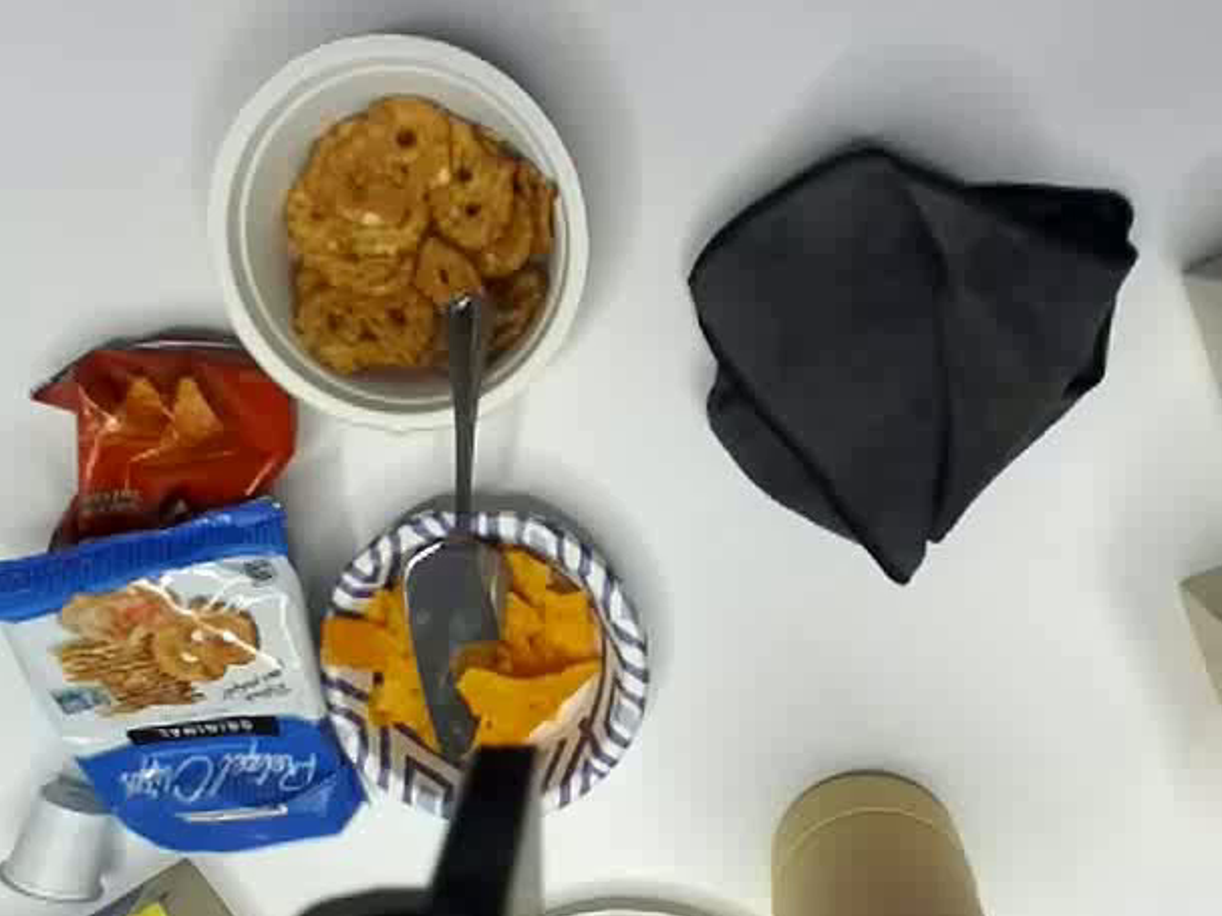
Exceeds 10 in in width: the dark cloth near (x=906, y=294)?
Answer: Nope
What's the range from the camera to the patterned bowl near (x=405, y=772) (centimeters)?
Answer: I'd say 68.3 cm.
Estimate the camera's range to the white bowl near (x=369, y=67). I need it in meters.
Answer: That's 0.585 m.
